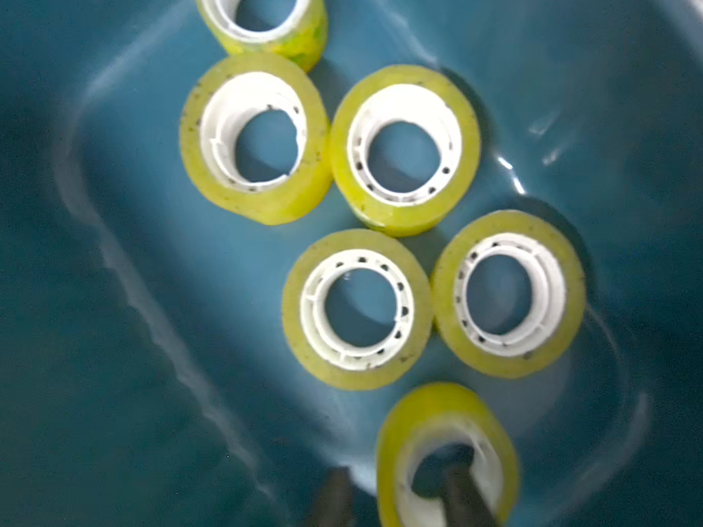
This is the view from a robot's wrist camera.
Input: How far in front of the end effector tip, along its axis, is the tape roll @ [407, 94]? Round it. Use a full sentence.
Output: The tape roll @ [407, 94] lies ahead of the gripper tips, along the gripper axis, by 0.06 meters.
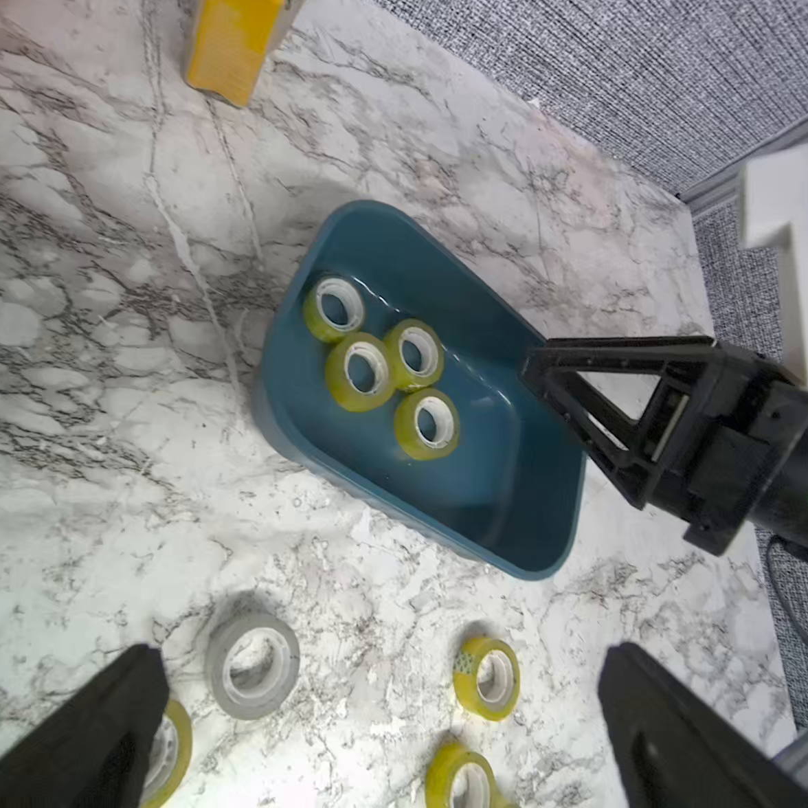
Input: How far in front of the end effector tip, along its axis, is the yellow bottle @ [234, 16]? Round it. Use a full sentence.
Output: The yellow bottle @ [234, 16] lies ahead of the gripper tips, along the gripper axis, by 0.26 meters.
